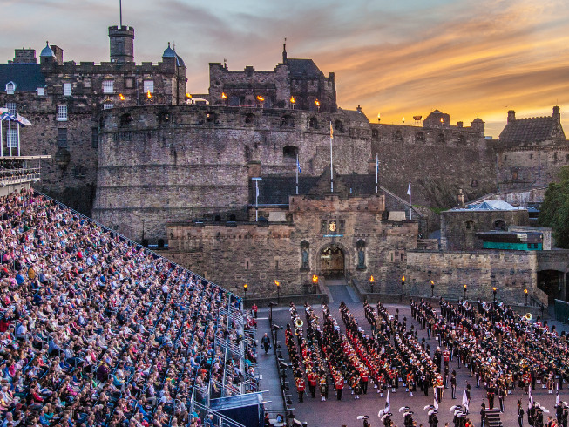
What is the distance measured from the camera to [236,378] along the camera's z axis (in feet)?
95.9

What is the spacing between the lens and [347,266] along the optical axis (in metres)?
53.9

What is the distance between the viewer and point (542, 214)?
63305mm

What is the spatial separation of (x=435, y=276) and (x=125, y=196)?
24.9 m

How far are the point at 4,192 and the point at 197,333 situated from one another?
1164 cm

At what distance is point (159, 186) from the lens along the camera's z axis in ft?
201

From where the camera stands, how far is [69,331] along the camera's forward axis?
81.6 feet

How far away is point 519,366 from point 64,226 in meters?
21.9

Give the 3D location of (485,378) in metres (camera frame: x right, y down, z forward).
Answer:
(8.13, 6.68, 30.73)

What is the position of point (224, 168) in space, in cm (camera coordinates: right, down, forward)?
(-464, -350, 6185)

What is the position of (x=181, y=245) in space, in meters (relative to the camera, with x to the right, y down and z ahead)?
(-6.84, 2.15, 53.17)

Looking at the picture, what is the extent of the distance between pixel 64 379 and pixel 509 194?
55.4 metres

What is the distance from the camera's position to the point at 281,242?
2106 inches

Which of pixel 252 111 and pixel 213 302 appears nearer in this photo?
pixel 213 302

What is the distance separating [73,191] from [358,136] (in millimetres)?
25131

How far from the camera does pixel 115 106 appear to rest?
62085 mm

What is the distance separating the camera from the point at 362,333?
3731 cm

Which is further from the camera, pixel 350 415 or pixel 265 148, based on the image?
pixel 265 148

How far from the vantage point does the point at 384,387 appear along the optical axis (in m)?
31.1

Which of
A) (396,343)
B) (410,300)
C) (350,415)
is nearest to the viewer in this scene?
(350,415)

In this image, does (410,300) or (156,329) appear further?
(410,300)

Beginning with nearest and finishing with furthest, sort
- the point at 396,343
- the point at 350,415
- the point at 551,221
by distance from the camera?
1. the point at 350,415
2. the point at 396,343
3. the point at 551,221

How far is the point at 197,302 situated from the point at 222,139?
25489 millimetres
